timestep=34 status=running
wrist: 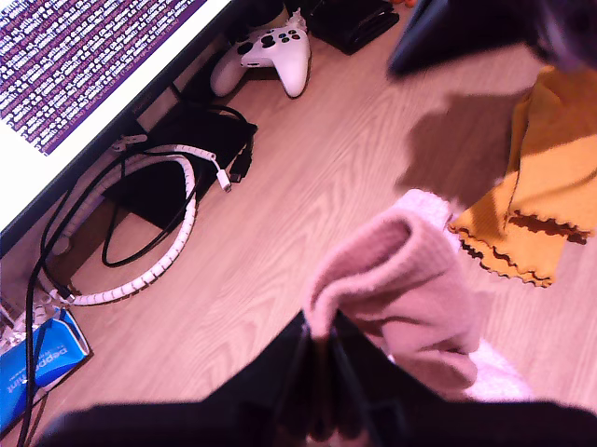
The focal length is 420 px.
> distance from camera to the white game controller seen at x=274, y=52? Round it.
The depth is 56 cm.
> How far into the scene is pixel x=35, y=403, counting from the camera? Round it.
That's 43 cm.
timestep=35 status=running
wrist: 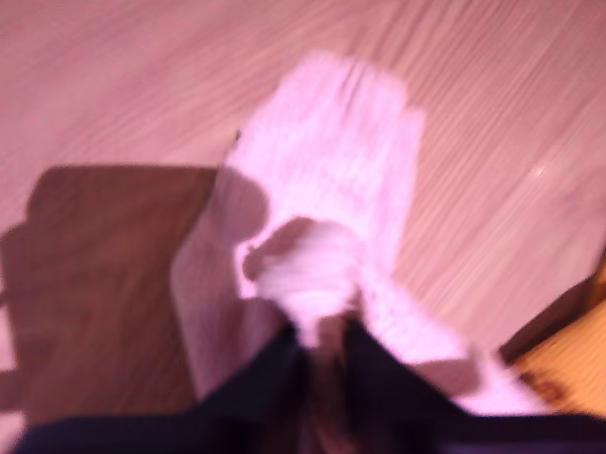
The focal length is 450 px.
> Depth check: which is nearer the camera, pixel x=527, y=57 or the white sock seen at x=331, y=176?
That's the white sock seen at x=331, y=176.
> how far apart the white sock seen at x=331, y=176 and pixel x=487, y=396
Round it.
Estimated: 11 cm.
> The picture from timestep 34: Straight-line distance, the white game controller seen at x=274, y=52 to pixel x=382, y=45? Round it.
Approximately 14 cm.
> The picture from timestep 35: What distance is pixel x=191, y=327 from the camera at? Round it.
Estimated at 17 cm.
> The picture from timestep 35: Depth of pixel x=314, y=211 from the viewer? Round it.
Approximately 19 cm.
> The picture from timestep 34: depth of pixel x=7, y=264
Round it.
Looks like 52 cm.
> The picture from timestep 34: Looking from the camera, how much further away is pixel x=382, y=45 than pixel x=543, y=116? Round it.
Something like 19 cm.
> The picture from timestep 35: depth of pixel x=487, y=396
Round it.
About 18 cm from the camera.
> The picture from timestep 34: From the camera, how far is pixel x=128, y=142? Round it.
The camera is 56 cm from pixel x=128, y=142.
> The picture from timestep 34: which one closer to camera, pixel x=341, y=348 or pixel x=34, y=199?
The nearer one is pixel x=341, y=348.
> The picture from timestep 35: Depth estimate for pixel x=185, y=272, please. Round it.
18 cm or so.
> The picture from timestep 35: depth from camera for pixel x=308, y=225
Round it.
Approximately 19 cm.
